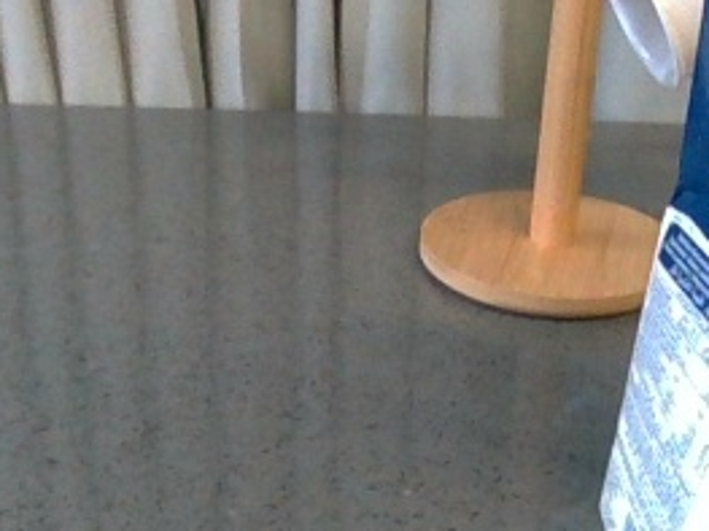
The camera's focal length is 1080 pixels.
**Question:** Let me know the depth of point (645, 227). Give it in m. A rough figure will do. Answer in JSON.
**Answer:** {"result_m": 0.54}

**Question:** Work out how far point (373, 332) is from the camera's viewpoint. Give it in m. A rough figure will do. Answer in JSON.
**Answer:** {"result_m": 0.47}

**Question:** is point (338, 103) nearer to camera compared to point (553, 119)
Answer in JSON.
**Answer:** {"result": false}

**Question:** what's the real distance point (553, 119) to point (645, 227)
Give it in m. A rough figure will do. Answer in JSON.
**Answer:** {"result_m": 0.09}

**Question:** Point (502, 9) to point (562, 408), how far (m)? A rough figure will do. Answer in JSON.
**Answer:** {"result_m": 0.37}

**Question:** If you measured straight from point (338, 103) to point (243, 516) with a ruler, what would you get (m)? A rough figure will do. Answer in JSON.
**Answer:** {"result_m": 0.44}

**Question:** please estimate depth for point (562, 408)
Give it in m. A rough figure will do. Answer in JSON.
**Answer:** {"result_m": 0.42}

